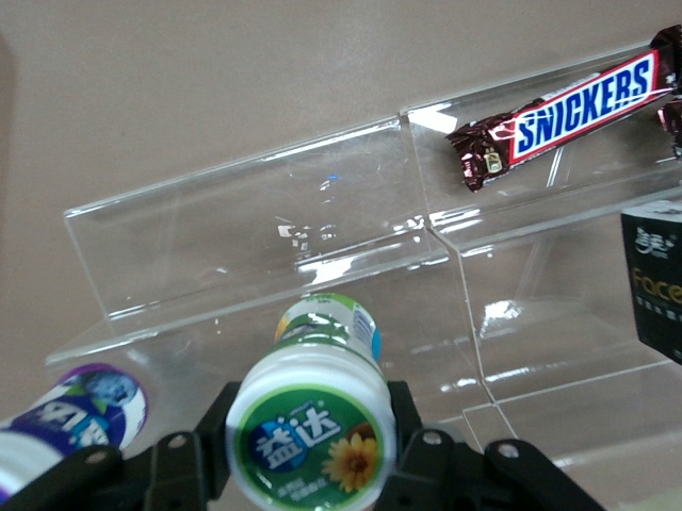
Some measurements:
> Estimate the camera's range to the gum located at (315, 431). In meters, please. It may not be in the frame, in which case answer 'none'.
0.122 metres
